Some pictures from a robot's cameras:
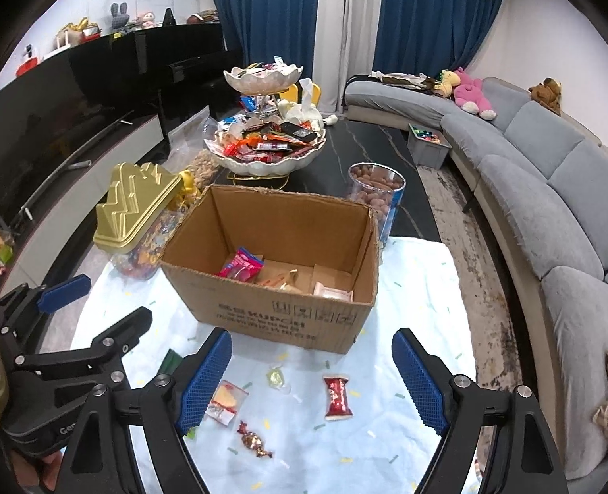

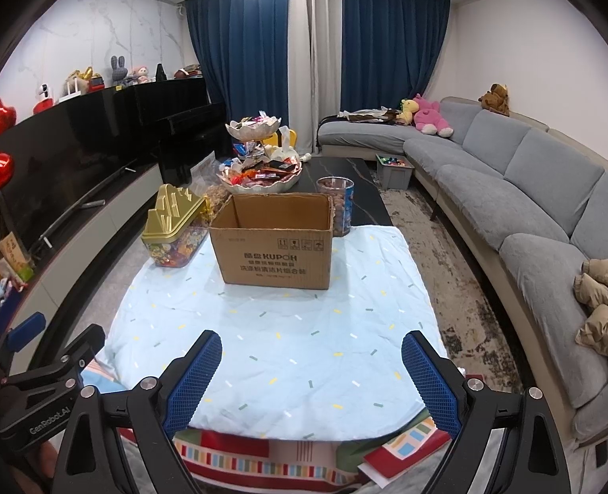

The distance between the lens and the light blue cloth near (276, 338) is 0.42 meters.
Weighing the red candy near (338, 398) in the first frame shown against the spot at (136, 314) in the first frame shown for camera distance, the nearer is the spot at (136, 314) in the first frame shown.
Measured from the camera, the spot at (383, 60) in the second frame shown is 2.06 meters away.
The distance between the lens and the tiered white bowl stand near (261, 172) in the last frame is 0.74 meters.
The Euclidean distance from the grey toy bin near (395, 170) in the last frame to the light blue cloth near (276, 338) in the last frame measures 1.72 meters.
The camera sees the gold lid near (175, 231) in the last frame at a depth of 0.54 meters.
